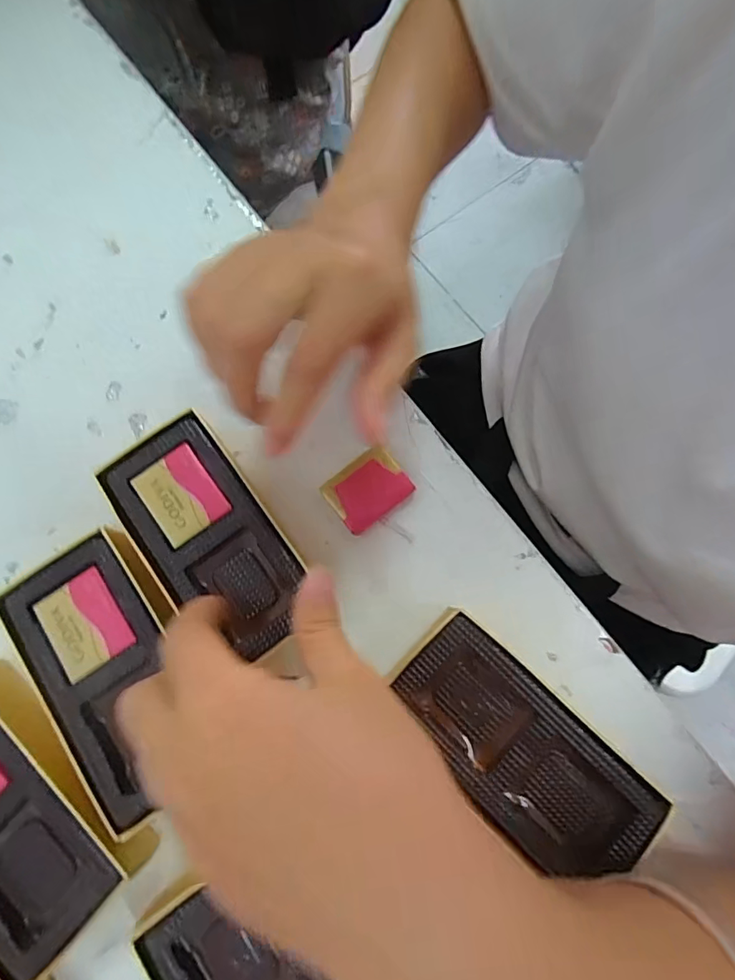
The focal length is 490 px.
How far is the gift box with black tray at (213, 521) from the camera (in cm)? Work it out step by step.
Opposite edges: (140, 441), (281, 643)
Real size ≈ 11.7 cm
Size in pixels = √((281 - 140)² + (643 - 441)²) = 246 px
Distance from the camera = focal length × real size / size in pixels = 490 × 11.7 / 246 = 23.3 cm
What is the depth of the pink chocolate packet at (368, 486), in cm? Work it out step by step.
Opposite edges: (336, 513), (399, 464)
Real size ≈ 4.1 cm
Size in pixels = √((399 - 336)² + (513 - 464)²) = 80 px
Distance from the camera = focal length × real size / size in pixels = 490 × 4.1 / 80 = 25.1 cm
